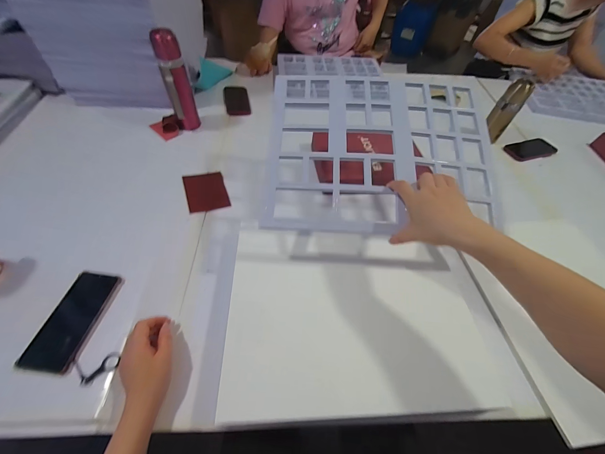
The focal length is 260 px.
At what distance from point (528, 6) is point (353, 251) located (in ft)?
4.713

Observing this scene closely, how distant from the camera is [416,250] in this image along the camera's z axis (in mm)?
539

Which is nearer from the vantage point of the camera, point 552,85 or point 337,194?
point 337,194

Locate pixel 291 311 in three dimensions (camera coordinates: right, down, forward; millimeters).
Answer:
(-19, 139, 427)

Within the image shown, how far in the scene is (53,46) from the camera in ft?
2.563

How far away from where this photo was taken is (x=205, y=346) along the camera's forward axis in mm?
455

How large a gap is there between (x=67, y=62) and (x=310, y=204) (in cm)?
91.0

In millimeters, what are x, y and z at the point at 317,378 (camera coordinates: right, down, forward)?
(23, 224, 383)

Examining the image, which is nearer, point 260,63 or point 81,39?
point 81,39

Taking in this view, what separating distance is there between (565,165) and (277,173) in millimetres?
927

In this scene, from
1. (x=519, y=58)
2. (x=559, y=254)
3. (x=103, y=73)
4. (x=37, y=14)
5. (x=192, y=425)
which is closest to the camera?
(x=192, y=425)

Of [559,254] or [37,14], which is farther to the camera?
[37,14]

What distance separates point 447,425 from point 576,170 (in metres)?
1.030

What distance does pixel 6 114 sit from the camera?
81.4 cm

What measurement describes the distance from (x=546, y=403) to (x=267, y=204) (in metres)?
0.654

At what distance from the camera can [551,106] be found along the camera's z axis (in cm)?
104.6

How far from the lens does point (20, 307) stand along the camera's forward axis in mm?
640

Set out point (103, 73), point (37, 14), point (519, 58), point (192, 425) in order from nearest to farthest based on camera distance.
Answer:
point (192, 425) → point (37, 14) → point (103, 73) → point (519, 58)

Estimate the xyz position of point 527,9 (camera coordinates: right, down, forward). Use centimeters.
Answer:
(96.1, -93.2, 110.1)

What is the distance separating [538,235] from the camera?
0.662 m

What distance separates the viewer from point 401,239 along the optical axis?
1.363 ft

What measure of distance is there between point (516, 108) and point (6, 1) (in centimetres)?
144.5

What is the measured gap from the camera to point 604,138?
0.891m
